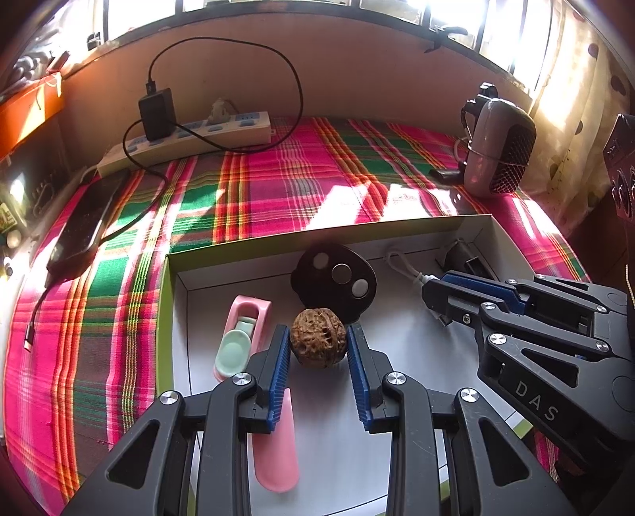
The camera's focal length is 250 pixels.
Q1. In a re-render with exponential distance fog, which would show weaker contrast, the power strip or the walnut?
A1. the power strip

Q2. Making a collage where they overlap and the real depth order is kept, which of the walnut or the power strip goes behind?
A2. the power strip

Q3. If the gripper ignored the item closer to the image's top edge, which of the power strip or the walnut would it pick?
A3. the walnut

